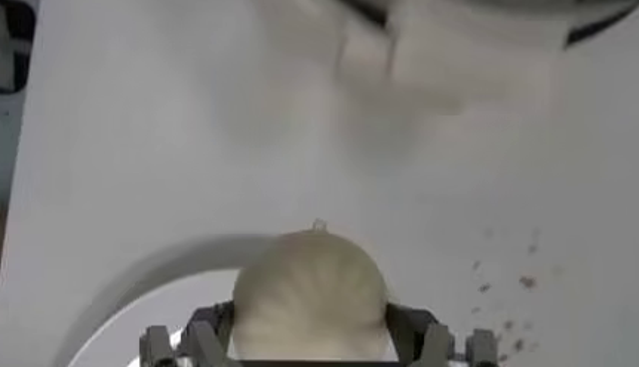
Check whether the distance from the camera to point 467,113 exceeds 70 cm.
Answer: no
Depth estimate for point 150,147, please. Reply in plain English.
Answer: Maybe 39.2 cm.
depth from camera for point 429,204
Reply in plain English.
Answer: Around 43.0 cm.
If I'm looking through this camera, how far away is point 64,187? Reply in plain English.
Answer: Approximately 37.8 cm.
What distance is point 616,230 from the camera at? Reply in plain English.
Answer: About 46.0 cm.
